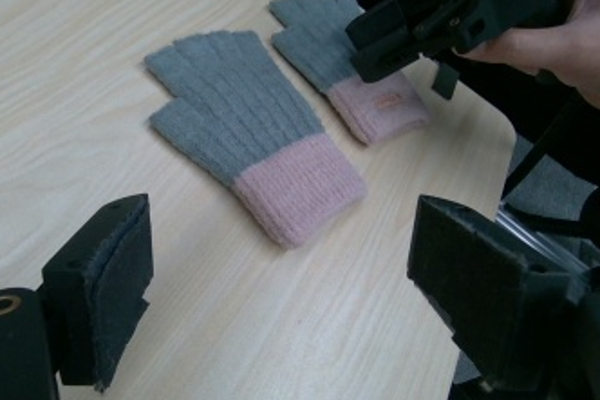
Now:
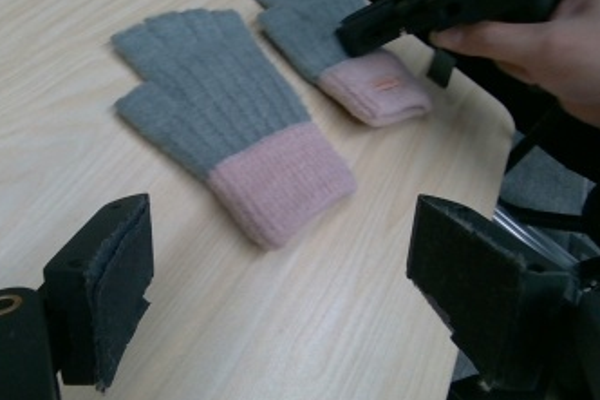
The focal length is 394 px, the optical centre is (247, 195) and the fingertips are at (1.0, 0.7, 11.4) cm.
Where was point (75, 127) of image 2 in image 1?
[114, 139]
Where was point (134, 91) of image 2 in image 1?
[166, 106]
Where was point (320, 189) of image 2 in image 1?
[334, 194]
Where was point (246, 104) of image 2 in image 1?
[266, 117]
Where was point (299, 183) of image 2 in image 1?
[314, 189]
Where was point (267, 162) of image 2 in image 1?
[286, 170]
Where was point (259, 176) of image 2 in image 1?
[279, 182]
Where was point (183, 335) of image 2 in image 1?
[213, 324]
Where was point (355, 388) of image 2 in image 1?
[367, 374]
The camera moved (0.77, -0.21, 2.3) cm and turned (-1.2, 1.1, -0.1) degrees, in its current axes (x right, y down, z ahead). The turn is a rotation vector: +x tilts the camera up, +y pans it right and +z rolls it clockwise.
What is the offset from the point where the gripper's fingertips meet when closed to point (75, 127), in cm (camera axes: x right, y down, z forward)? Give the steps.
Same point in image 1: (114, 139)
Lens distortion: small
Corrected for the turn = (114, 139) rotated by (1.2, -1.1, 0.1) degrees = (105, 130)
Disparity in x = 105 - 75 = 30 px
Pixels from centre = 105 - 247 = -142 px
Depth = (focal length * move right - pixels from centre * move ahead) / disparity = (394 * 0.77 - (-142) * 2.3) / 30 = (303.38 - (-326.6)) / 30 = 629.98 / 30 = 21.0 cm
Right of the camera ~ -9.3 cm
Down from the camera ~ -3.7 cm
From the fingertips = (right, down, depth) - fingertips = (-9.3, -3.7, 21.0) - (1.0, 0.7, 11.4) = (-10.3, -4.4, 9.6) cm
Between the fingers? no
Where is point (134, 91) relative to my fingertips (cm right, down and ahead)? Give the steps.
Same point in image 1: (166, 106)
Lens distortion: small
Corrected for the turn = (166, 106) rotated by (1.2, -1.1, 0.1) degrees = (158, 97)
Disparity in x = 158 - 134 = 24 px
Pixels from centre = 158 - 247 = -89 px
Depth = (focal length * move right - pixels from centre * move ahead) / disparity = (394 * 0.77 - (-89) * 2.3) / 24 = (303.38 - (-204.7)) / 24 = 508.08 / 24 = 21.2 cm
Right of the camera = (x - centre x) * depth / focal length = (134 - 247) * 21.2 / 394 = -6.1 cm
Down from the camera = (y - centre y) * depth / focal length = (91 - 195) * 21.2 / 394 = -5.6 cm
From the fingertips = (right, down, depth) - fingertips = (-6.1, -5.6, 21.2) - (1.0, 0.7, 11.4) = (-7.1, -6.3, 9.8) cm
Between the fingers? no
